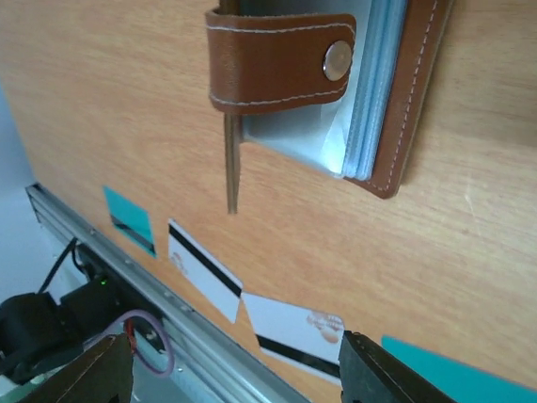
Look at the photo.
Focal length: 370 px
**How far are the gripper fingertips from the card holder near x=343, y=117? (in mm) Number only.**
91

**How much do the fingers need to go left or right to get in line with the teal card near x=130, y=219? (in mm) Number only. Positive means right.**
-104

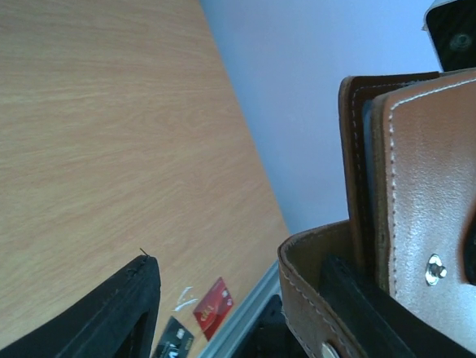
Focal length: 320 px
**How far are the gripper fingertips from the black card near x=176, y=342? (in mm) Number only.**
394

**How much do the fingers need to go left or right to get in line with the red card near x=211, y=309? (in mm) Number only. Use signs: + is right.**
-44

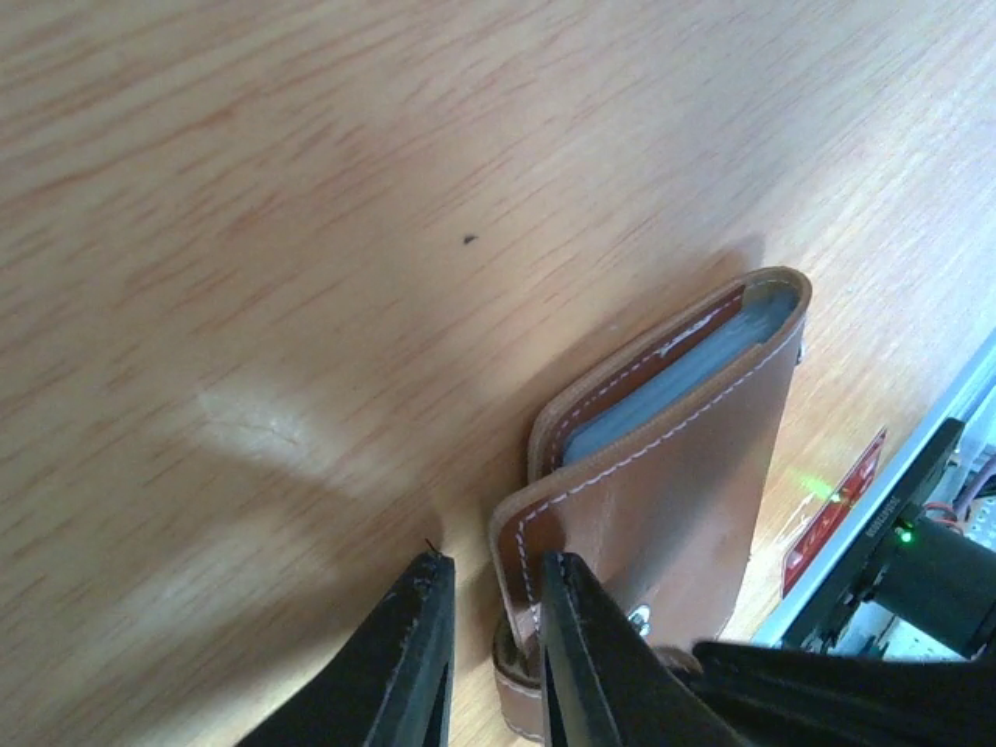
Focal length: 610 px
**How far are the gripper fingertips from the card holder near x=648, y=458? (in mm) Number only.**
31

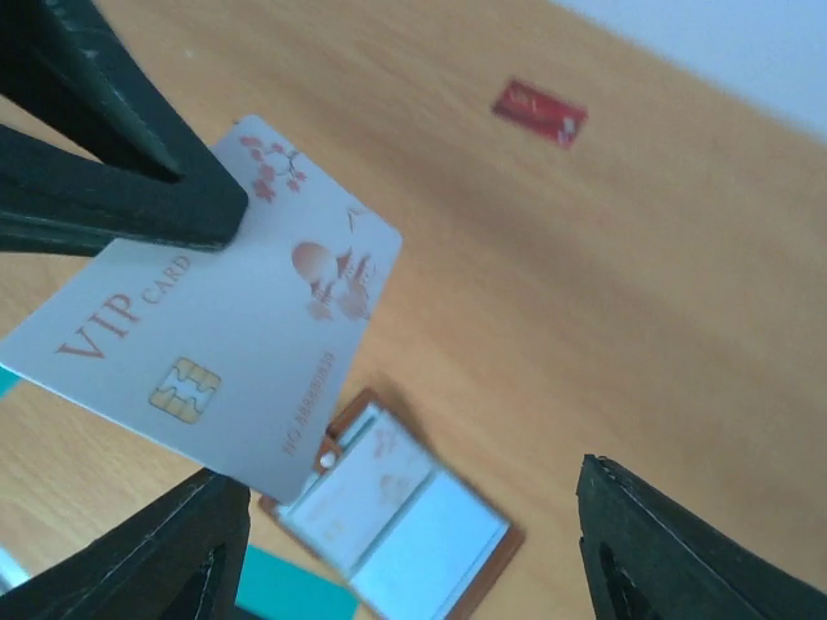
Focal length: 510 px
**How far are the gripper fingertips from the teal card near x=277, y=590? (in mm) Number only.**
296

